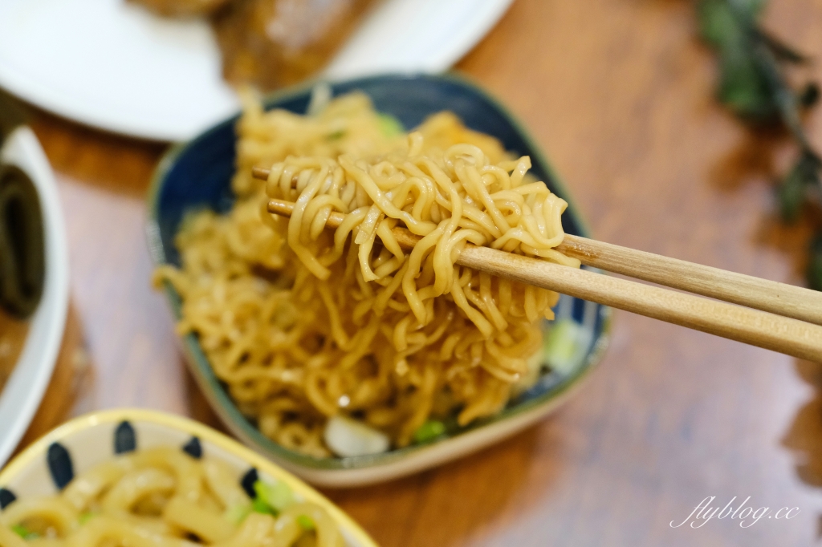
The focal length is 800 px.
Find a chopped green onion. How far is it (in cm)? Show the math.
Pixel: (567, 346)
Opposite edges: (556, 371), (575, 321)
Size in the image = sqrt((575 - 556)^2 + (371 - 321)^2) = 53 px
Actual size ≈ 1.5 cm
Distance from the camera = focal length * actual size / size in the image = 800 * 1.5 / 53 = 22.6 cm
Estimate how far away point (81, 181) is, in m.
0.27
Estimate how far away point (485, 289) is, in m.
0.18
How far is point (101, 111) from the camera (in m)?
0.26
